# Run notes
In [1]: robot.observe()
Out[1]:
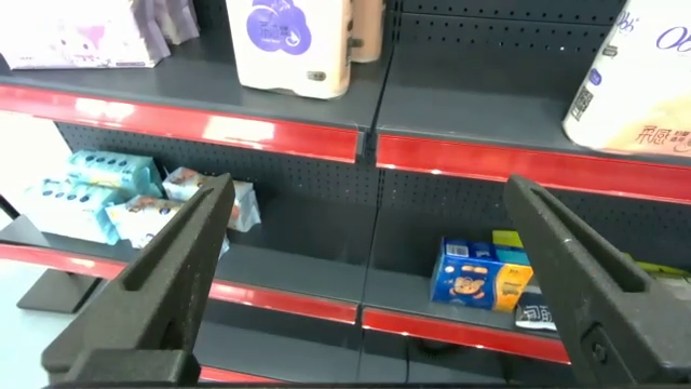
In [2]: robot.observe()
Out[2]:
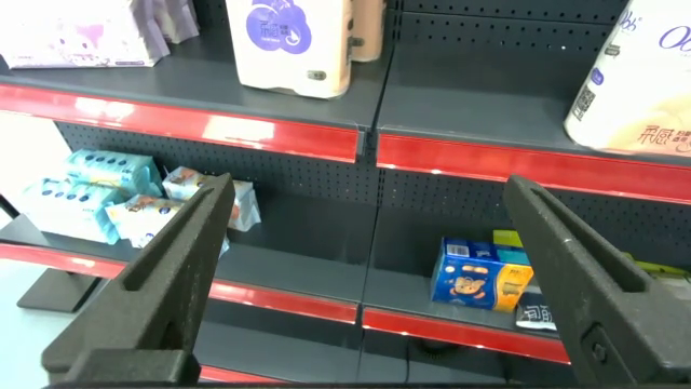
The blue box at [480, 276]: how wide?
16.2 centimeters
